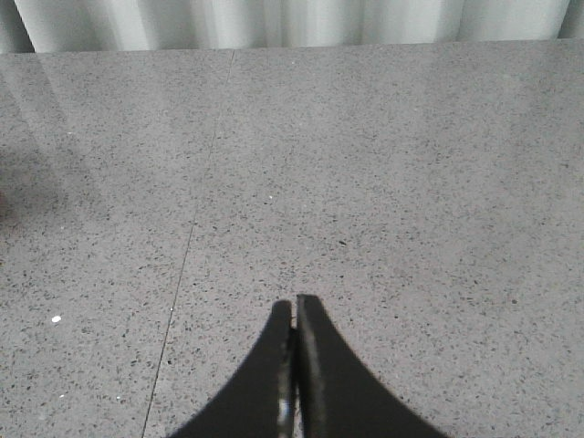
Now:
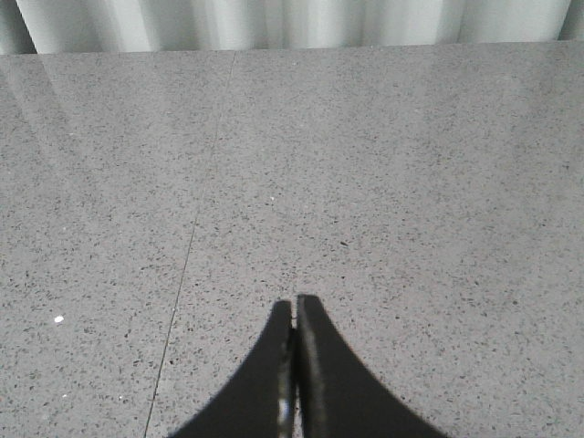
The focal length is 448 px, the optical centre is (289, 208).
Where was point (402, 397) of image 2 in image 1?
[401, 397]
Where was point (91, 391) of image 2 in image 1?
[89, 392]
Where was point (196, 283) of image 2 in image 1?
[194, 282]
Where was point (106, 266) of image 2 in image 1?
[104, 266]
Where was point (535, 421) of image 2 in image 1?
[534, 420]
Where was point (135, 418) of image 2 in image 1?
[133, 418]
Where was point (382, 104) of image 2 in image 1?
[381, 103]
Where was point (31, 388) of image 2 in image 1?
[28, 388]
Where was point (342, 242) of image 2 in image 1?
[341, 241]
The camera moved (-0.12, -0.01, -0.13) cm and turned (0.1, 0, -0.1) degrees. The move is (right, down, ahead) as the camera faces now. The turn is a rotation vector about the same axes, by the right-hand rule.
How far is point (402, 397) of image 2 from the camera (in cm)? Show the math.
In image 1: (401, 397)
Lens distortion: small
Corrected for the turn = (401, 397) rotated by (-0.1, 0, 0.1) degrees = (401, 398)
Shift in x = 401 − 402 = -1 px, too small to triangulate
Depth by eye ≈ 26.8 cm
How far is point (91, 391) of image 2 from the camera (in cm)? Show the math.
In image 1: (89, 392)
Lens distortion: small
Corrected for the turn = (89, 392) rotated by (-0.1, 0, 0.1) degrees = (89, 393)
Shift in x = 89 − 91 = -2 px, too small to triangulate
Depth by eye ≈ 27.6 cm
